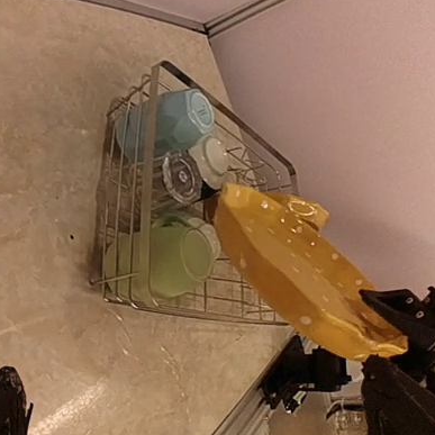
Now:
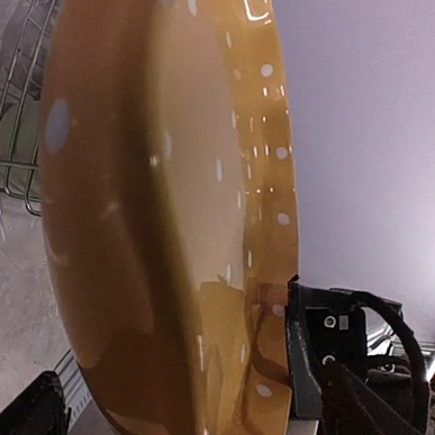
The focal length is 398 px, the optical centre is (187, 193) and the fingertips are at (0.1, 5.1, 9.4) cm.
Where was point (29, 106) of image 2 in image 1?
[123, 239]
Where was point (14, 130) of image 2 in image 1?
[115, 256]
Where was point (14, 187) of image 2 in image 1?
[122, 296]
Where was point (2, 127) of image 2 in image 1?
[108, 256]
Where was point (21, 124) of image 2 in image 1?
[119, 251]
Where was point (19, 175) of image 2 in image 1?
[123, 285]
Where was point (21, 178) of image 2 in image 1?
[125, 286]
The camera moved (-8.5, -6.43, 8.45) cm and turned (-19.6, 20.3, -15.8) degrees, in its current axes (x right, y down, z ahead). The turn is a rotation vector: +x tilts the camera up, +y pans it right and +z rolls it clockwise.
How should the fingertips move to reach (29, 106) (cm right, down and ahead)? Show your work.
Same point in image 1: (123, 239)
Lens distortion: too large to triangulate
Depth ≈ 28.2 cm
Right of the camera ≈ -12.0 cm
Down from the camera ≈ -6.6 cm
Offset = (right, down, depth) - fingertips = (-12.0, -6.6, 28.2) - (0.1, 5.1, 9.4) = (-12.1, -11.7, 18.8) cm
Would closing now pinch that exact spot? no
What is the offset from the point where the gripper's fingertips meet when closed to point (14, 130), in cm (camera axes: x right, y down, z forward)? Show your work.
Same point in image 1: (115, 256)
Lens distortion: too large to triangulate
Depth ≈ 27.8 cm
Right of the camera ≈ -13.1 cm
Down from the camera ≈ -4.7 cm
Offset = (right, down, depth) - fingertips = (-13.1, -4.7, 27.8) - (0.1, 5.1, 9.4) = (-13.2, -9.8, 18.4) cm
Would closing now pinch that exact spot? no
